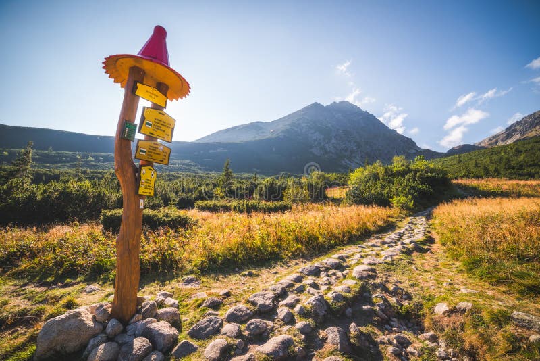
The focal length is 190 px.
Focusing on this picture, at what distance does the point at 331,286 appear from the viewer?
3.90m

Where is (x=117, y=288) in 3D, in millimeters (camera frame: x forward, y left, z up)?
(2859, 2277, -1603)

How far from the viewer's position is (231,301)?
361cm

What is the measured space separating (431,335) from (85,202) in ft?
61.7

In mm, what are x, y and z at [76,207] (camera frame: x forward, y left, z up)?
(12922, 13013, -1840)

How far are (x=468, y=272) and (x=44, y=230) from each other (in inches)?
667

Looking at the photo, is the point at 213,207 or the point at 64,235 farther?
the point at 213,207

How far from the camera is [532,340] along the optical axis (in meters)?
2.34

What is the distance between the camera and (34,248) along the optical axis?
6176 millimetres

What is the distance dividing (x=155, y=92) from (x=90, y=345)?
3.52 m

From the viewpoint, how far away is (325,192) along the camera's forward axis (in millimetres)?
24906

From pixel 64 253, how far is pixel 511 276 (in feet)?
35.5

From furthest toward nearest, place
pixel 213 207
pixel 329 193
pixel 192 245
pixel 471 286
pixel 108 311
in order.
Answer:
pixel 329 193
pixel 213 207
pixel 192 245
pixel 471 286
pixel 108 311

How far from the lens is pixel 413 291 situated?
3836 millimetres

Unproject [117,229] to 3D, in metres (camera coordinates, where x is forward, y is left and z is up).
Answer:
(9.11, 7.25, -2.32)

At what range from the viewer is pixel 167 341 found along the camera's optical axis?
2.54 metres

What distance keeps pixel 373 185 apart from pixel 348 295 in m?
15.7

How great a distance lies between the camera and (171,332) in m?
2.65

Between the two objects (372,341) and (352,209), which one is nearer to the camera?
(372,341)

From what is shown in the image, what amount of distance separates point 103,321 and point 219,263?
2838 mm

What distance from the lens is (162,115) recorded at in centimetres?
301

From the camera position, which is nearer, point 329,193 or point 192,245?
point 192,245

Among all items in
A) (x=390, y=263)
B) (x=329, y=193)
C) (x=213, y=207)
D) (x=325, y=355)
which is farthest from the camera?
(x=329, y=193)
